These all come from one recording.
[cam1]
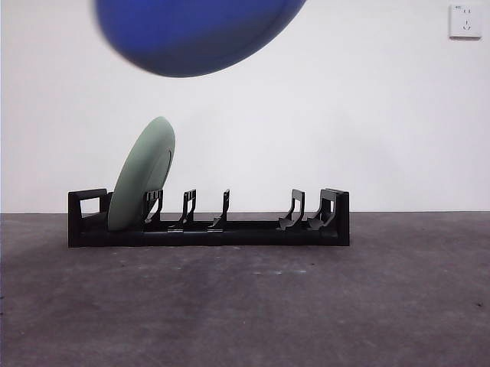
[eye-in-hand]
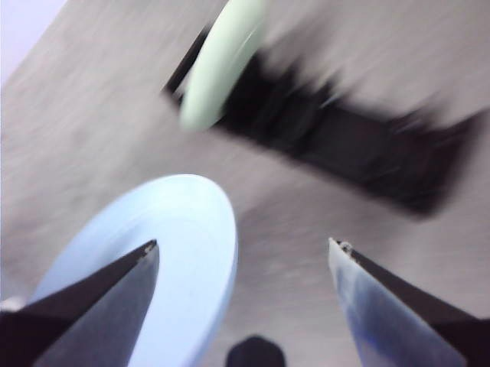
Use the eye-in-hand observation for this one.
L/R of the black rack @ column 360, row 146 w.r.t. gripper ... right
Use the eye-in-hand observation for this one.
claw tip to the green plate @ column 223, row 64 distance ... 12.4 inches
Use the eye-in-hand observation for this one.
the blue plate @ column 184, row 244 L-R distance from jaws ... left by 2.2 inches
